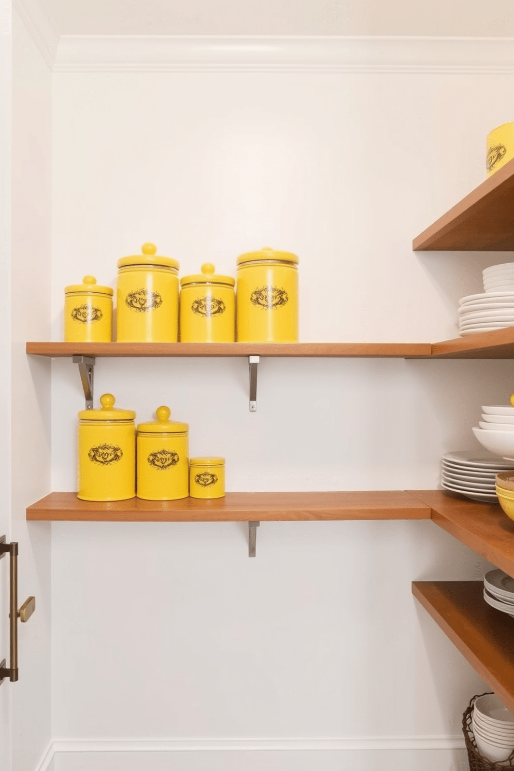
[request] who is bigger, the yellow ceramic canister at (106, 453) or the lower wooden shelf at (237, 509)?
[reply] lower wooden shelf
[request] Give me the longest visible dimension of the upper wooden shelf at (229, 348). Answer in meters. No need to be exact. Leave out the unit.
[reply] 0.9
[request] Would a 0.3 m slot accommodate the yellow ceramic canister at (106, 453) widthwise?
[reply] Yes.
